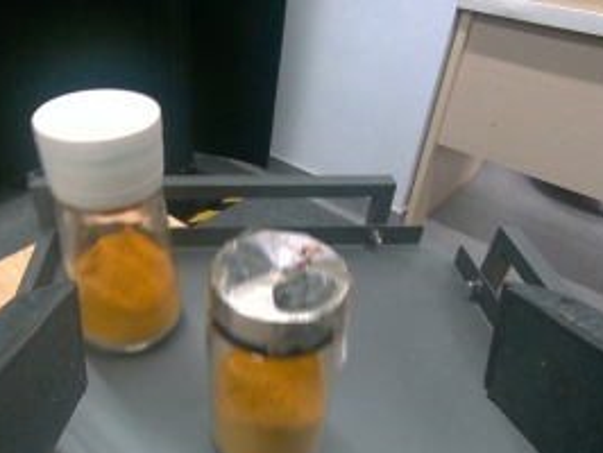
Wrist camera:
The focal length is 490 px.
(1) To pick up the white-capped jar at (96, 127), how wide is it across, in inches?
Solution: 2.1
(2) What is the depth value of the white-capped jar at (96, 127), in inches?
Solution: 8.3
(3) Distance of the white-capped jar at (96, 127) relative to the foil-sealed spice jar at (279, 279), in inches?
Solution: 4.1
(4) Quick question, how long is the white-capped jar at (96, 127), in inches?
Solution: 5.4
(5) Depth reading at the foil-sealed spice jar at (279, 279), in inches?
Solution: 7.2
